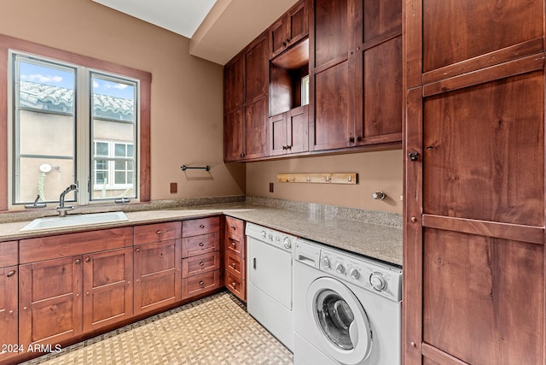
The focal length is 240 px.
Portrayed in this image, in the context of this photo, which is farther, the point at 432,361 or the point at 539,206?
the point at 432,361

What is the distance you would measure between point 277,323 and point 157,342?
93 cm

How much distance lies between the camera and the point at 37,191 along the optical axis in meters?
2.12

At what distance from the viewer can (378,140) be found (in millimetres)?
1480

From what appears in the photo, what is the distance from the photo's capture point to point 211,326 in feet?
6.65

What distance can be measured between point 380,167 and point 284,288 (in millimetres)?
1174

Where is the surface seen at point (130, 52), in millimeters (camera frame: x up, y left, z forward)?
(1346, 1474, 2482)

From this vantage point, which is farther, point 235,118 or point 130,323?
point 235,118

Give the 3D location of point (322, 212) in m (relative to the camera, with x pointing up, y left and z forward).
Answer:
(-0.29, -0.47, 2.28)

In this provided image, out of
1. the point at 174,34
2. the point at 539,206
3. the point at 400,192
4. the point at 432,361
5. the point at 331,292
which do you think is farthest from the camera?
the point at 174,34

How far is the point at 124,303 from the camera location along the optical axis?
1.97 m

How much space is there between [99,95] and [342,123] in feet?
7.80

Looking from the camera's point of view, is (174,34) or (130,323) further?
(174,34)

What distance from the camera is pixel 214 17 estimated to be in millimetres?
2246

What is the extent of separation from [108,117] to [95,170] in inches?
21.7

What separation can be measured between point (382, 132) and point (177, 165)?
2232 millimetres

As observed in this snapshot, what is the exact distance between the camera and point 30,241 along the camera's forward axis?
159cm

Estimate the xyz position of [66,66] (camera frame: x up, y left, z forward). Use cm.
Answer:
(107, 191, 220)

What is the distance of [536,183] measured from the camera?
0.72 meters

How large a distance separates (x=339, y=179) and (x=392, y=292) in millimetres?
1185

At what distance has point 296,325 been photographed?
1.58 m

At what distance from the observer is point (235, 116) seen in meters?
2.90

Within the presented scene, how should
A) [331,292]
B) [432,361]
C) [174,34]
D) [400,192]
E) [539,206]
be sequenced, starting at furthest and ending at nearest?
[174,34]
[400,192]
[331,292]
[432,361]
[539,206]
